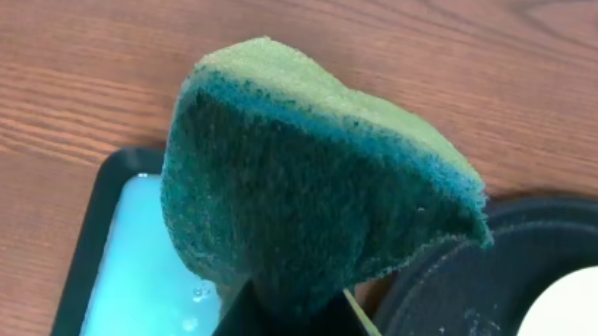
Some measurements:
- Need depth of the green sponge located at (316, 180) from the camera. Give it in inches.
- 3.0 inches
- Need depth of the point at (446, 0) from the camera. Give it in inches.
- 18.6 inches
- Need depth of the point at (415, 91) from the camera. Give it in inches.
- 17.0 inches
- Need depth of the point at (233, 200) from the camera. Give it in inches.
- 3.3 inches
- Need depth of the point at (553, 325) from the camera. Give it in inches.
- 14.0 inches
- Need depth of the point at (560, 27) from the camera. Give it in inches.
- 18.6 inches
